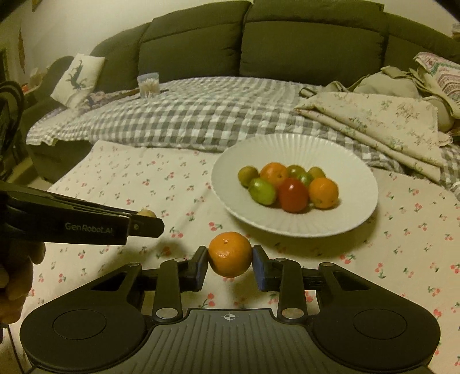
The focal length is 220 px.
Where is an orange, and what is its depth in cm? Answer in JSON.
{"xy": [229, 251], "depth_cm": 12.8}
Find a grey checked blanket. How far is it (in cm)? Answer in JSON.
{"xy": [208, 114], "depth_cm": 39.5}
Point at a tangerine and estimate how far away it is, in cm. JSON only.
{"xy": [275, 173], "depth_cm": 25.5}
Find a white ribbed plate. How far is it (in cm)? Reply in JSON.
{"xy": [358, 190], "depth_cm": 23.4}
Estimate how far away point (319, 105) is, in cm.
33.6
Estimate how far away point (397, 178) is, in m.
0.253
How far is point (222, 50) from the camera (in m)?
0.746
